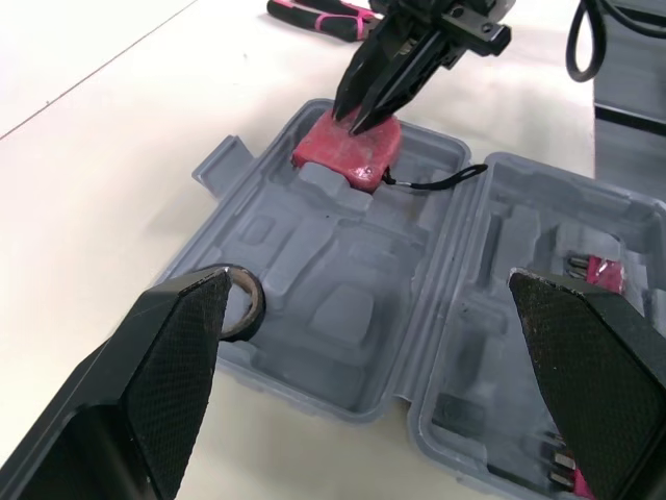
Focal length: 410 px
Operator: Which is the closer of the two, the point at (486, 159) or the point at (382, 470)?
Robot: the point at (382, 470)
Operator: I'm wondering how far the point at (411, 76) is from the tape measure at (343, 156).
Robot: approx. 5.9 cm
Operator: Estimate depth: the point at (524, 199).
Robot: approx. 25.0 cm
